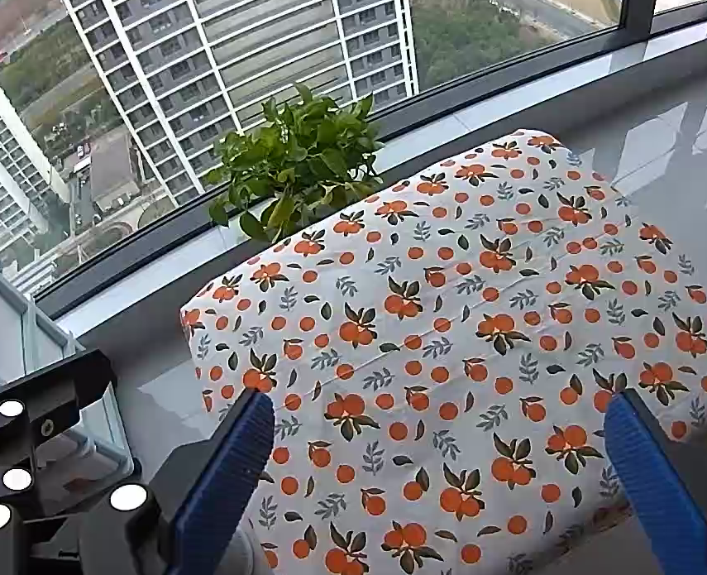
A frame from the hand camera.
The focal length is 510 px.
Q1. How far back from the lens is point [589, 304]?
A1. about 572 mm

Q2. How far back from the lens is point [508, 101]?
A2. about 1478 mm

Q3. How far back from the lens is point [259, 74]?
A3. about 1298 mm

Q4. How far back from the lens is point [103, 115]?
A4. about 1190 mm

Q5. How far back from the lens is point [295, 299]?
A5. about 669 mm

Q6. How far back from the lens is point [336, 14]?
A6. about 1249 mm

